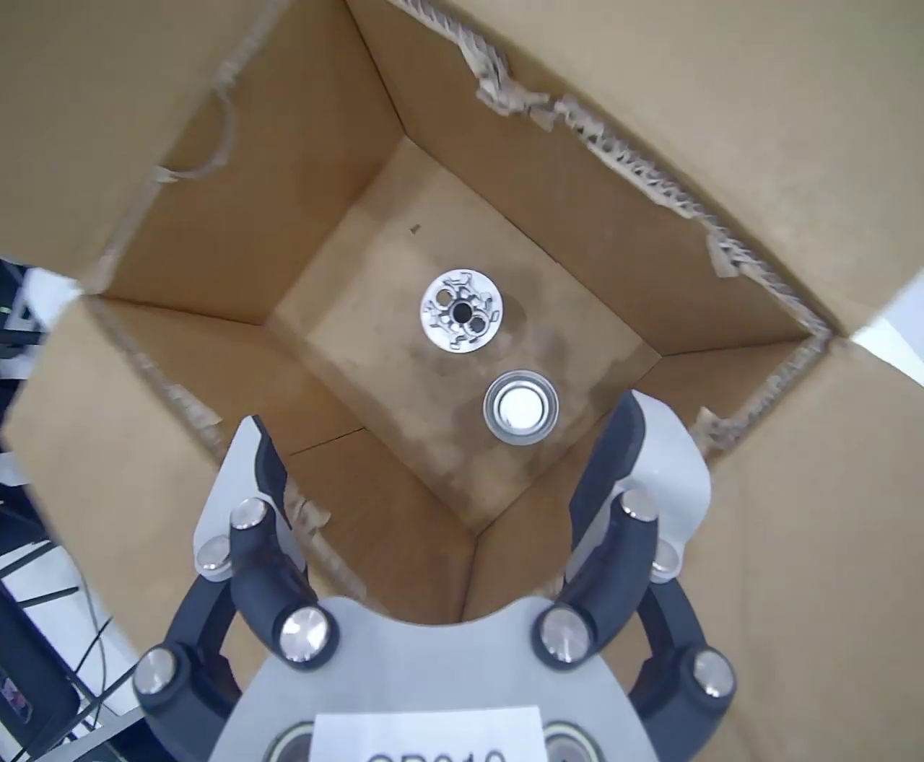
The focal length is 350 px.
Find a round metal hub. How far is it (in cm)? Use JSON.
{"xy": [463, 305], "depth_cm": 25.0}
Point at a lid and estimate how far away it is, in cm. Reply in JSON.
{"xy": [790, 110], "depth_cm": 11.7}
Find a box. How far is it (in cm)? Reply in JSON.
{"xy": [255, 183], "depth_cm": 23.3}
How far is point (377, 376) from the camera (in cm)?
31.9
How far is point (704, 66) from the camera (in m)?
0.122
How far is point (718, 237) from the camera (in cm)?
13.2
